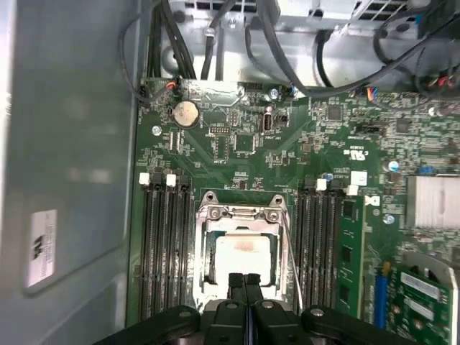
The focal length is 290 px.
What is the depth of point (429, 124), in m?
0.237
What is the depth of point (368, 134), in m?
0.236
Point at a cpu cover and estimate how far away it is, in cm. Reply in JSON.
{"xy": [241, 213], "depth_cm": 22.7}
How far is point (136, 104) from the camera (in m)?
0.232
